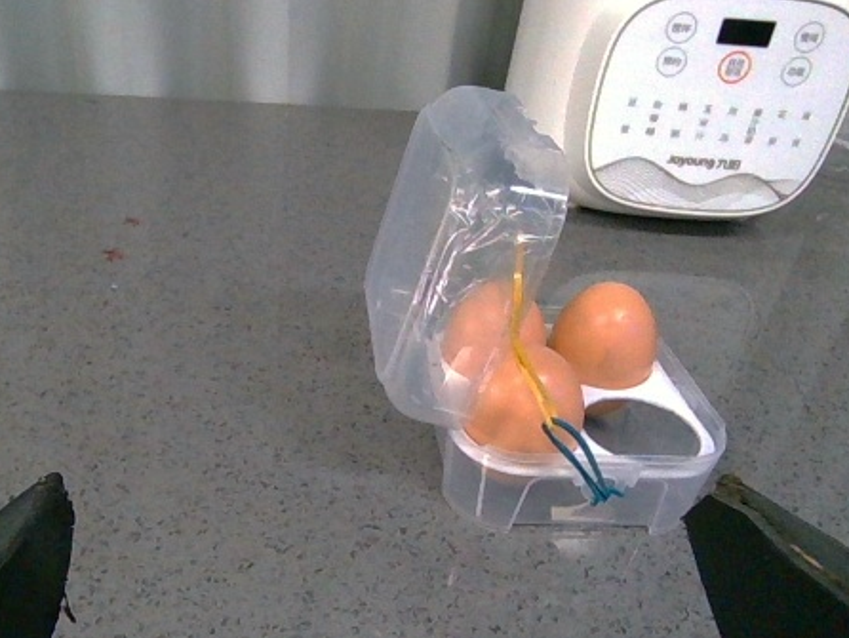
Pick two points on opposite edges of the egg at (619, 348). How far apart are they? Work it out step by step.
True size ~ 4.3 cm
Edges: (575, 296), (647, 380)
Size in pixels = sqrt((647 - 575)**2 + (380 - 296)**2) = 111 px
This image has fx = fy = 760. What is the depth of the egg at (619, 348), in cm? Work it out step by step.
Distance from the camera = focal length * true size / size in pixels = 760 * 4.3 / 111 = 29.4 cm
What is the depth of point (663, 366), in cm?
30.5
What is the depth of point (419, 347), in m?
0.229
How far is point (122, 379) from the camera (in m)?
0.336
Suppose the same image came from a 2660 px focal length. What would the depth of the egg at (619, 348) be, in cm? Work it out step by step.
Distance from the camera = focal length * true size / size in pixels = 2660 * 4.3 / 111 = 103.0 cm
